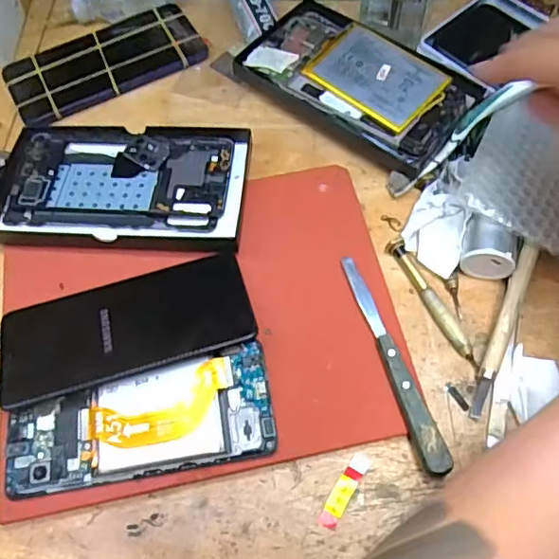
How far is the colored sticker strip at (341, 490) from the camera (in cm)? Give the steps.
Opposite edges: (364, 454), (323, 527)
Physical size parallel to the image plane ≈ 4.7 cm
Size in the image = √((364 - 323)² + (527 - 454)²) = 84 px
Focal length ≈ 570 px
Distance from the camera = focal length · physical size / size in the image = 570 · 4.7 / 84 = 31.9 cm
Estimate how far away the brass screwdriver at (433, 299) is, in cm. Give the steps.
Opposite edges: (390, 241), (478, 367)
Physical size parallel to the image plane ≈ 9.9 cm
Size in the image = √((478 - 390)² + (367 - 241)²) = 154 px
Distance from the camera = focal length · physical size / size in the image = 570 · 9.9 / 154 = 36.6 cm
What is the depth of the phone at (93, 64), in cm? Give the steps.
Opposite edges: (12, 101), (193, 27)
Physical size parallel to the image plane ≈ 16.2 cm
Size in the image = √((193 - 12)² + (101 - 27)²) = 196 px
Distance from the camera = focal length · physical size / size in the image = 570 · 16.2 / 196 = 47.1 cm
